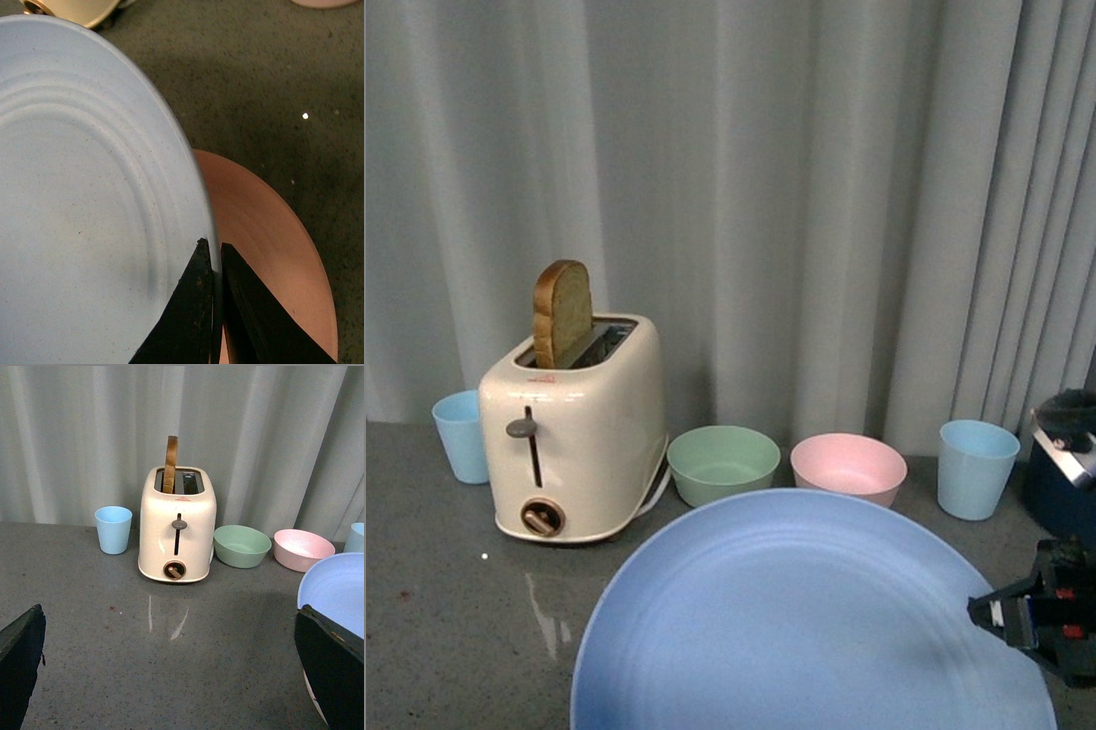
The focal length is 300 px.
If you want to line up with the light blue plate located at [350, 594], is it a left or a right move?
Right
How far is the light blue plate located at [350, 594] beyond where the jaws currently end, along the gripper axis? I need it in centimetres. No need to be exact. Write numbers in words.
Twenty-two centimetres
